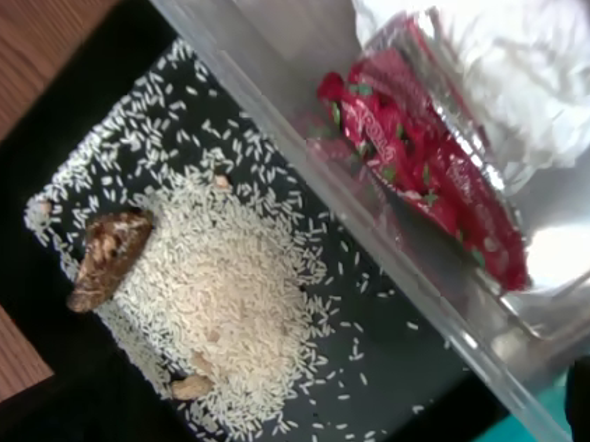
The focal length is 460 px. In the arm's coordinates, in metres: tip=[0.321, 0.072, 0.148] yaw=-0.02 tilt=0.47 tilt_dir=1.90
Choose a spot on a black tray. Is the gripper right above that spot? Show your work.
Black tray: at (17, 267)
Spot straight below the gripper: (399, 271)
Offset right in the image ≈ -0.226 m
Offset up in the image ≈ -0.003 m
Image right, in the arm's axes = (cos(yaw), sin(yaw)) = (cos(-0.02), sin(-0.02)) = (1.000, -0.020)
Image up, in the arm's axes = (-sin(yaw), cos(yaw)) = (0.020, 1.000)
Move = offset right * image right + offset up * image up = -0.226 * (1.000, -0.020) + (-0.003) * (0.020, 1.000) = (-0.226, 0.002) m
Goal = tip + move = (0.321, 0.072) + (-0.226, 0.002) = (0.095, 0.074) m
Distance to move = sqrt((-0.226)^2 + 0.002^2) = 0.226 m
Lined up (within 0.02 m)? 0.226 >= 0.02, so no
